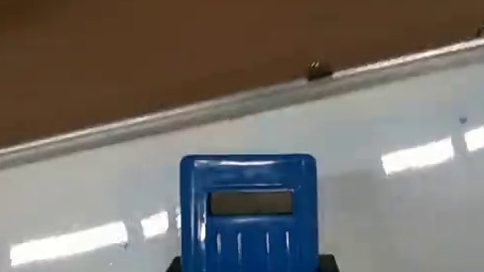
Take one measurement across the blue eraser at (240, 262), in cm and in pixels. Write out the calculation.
True span ≈ 4.6 cm
Edges: (181, 262), (318, 262)
Span in pixels = 318 − 181 = 137 px
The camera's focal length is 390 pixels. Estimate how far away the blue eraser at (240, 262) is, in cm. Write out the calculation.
Depth = focal length × true span ÷ span in pixels = 390 × 4.6 ÷ 137 = 13.1 cm
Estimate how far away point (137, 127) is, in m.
0.27
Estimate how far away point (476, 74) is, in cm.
24.3
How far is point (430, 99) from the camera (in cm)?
24.3
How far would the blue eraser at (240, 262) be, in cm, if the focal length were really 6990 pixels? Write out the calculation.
Depth = focal length × true span ÷ span in pixels = 6990 × 4.6 ÷ 137 = 234.7 cm
